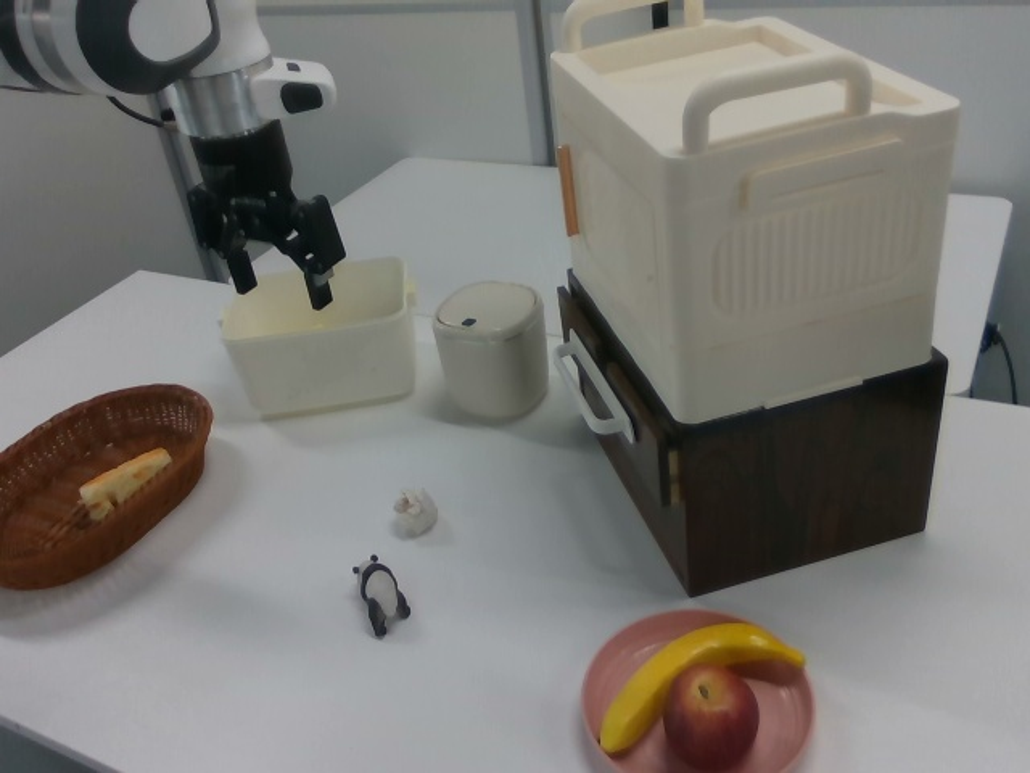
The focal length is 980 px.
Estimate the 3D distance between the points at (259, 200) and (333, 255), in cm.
7.6
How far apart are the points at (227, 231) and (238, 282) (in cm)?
6.1
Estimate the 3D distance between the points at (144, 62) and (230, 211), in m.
0.202
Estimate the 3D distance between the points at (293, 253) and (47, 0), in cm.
26.7
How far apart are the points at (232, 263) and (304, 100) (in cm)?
18.6
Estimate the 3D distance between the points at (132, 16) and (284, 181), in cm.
19.5
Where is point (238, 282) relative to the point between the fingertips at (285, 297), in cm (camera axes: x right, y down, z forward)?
-4.5, -1.4, 0.6
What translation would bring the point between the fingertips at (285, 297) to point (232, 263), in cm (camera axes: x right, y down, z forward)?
-4.7, -3.0, -0.6
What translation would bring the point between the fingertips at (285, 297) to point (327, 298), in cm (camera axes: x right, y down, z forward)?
4.5, 0.5, -3.4
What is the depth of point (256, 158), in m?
0.792
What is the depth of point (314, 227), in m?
0.814
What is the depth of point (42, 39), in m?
0.656
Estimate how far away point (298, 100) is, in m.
0.780
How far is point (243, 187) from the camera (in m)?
0.799
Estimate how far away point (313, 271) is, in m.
0.843
